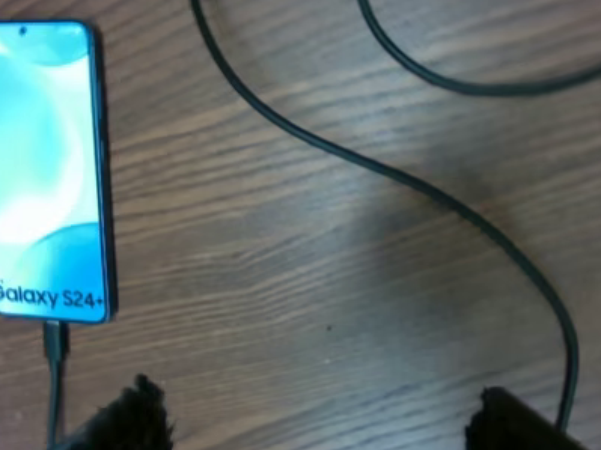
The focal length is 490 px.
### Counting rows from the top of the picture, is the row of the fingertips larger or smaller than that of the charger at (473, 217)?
larger

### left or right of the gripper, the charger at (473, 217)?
right

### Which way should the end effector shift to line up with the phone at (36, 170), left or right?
left

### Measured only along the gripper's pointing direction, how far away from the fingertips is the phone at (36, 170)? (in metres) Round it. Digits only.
0.17

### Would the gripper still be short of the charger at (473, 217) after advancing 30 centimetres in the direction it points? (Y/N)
N

